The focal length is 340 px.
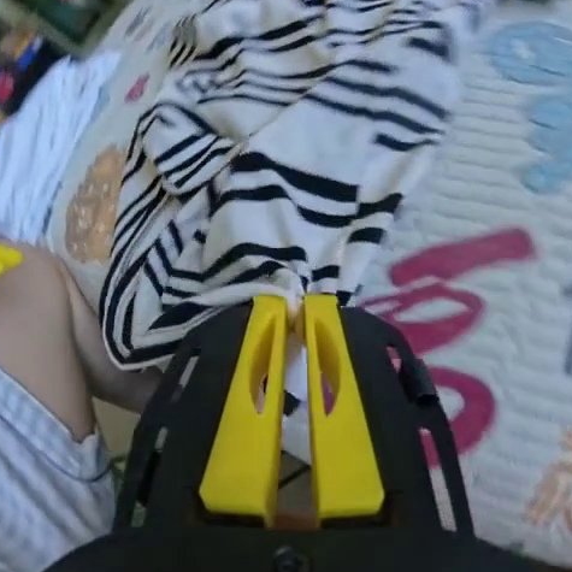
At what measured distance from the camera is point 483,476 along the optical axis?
0.17 metres

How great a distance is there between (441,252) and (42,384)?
1.348 feet

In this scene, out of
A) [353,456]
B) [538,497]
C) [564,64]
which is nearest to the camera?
[353,456]

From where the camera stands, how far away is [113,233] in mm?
388

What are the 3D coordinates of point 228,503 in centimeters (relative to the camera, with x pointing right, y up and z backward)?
(-1.2, -4.2, -5.7)

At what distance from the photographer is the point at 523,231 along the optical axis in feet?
0.62

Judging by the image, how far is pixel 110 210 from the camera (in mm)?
413

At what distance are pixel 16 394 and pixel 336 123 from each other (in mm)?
399

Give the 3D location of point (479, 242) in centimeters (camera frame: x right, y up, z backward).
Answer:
(12.8, 3.0, -20.1)

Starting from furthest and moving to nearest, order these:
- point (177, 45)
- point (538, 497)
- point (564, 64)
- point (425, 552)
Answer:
1. point (177, 45)
2. point (564, 64)
3. point (538, 497)
4. point (425, 552)

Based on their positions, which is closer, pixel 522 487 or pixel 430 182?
pixel 522 487

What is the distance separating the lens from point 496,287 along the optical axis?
0.19 metres

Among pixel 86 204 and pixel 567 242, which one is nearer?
pixel 567 242

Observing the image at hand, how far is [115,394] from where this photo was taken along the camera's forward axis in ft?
1.41

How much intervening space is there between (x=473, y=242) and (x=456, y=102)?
0.12m

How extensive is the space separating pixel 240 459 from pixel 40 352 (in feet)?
1.31

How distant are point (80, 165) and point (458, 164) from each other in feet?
1.83

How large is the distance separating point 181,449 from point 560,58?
366 mm

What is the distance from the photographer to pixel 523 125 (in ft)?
0.65

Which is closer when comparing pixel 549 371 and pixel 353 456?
pixel 353 456

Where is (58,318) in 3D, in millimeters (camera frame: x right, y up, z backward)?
(-311, -40, -400)

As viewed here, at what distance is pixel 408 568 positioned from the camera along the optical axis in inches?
1.57

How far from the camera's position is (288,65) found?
0.30 m
